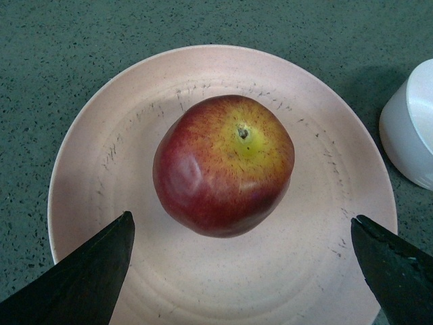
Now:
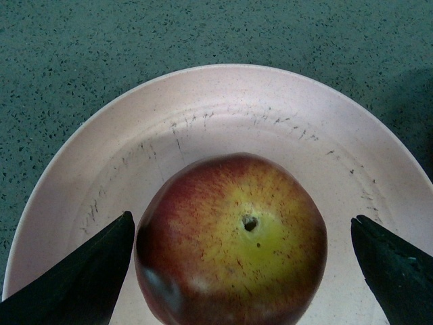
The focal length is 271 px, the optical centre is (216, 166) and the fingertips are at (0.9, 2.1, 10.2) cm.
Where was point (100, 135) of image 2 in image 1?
[121, 92]
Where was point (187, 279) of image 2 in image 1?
[201, 161]
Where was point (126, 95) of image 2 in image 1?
[144, 62]
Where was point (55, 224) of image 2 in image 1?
[83, 157]
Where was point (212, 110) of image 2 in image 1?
[209, 82]
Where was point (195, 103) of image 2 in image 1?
[196, 76]
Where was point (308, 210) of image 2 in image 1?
[282, 130]
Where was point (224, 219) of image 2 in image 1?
[226, 126]
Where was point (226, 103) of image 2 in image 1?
[220, 77]
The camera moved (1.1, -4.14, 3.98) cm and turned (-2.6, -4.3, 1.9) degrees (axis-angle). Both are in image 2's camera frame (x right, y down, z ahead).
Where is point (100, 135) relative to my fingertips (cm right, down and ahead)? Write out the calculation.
In image 1: (121, 92)
Lens distortion: small
With the camera's turn undone = (121, 92) rotated by (2.6, 4.3, -1.9) degrees = (140, 83)
Disparity in y = 83 − 135 = -52 px
Pixels from centre = 83 − 166 = -83 px
Depth = (focal length × move down − pixels from centre × move ahead) ÷ disparity = (271 × (-4.14) − (-83) × 3.98) ÷ (-52) = (-1121.94 − (-330.34)) ÷ (-52) = -791.6 ÷ (-52) = 15.2 cm
Right of the camera = (x − centre x) × depth ÷ focal length = (100 − 216) × 15.2 ÷ 271 = -6.5 cm
Down from the camera = (y − centre y) × depth ÷ focal length = (135 − 166) × 15.2 ÷ 271 = -1.7 cm
From the fingertips = (right, down, depth) − fingertips = (-6.5, -1.7, 15.2) − (0.9, 2.1, 10.2) = (-7.4, -3.8, 5.0) cm
Between the fingers? no
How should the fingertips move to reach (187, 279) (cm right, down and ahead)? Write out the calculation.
In image 1: (201, 161)
Lens distortion: small
With the camera's turn undone = (201, 161) rotated by (2.6, 4.3, -1.9) degrees = (221, 149)
Disparity in y = 149 − 279 = -130 px
Pixels from centre = 149 − 166 = -17 px
Depth = (focal length × move down − pixels from centre × move ahead) ÷ disparity = (271 × (-4.14) − (-17) × 3.98) ÷ (-130) = (-1121.94 − (-67.66)) ÷ (-130) = -1054.28 ÷ (-130) = 8.1 cm
Right of the camera = (x − centre x) × depth ÷ focal length = (187 − 216) × 8.1 ÷ 271 = -0.9 cm
Down from the camera = (y − centre y) × depth ÷ focal length = (279 − 166) × 8.1 ÷ 271 = 3.4 cm
From the fingertips = (right, down, depth) − fingertips = (-0.9, 3.4, 8.1) − (0.9, 2.1, 10.2) = (-1.8, 1.3, -2.1) cm
Between the fingers? yes
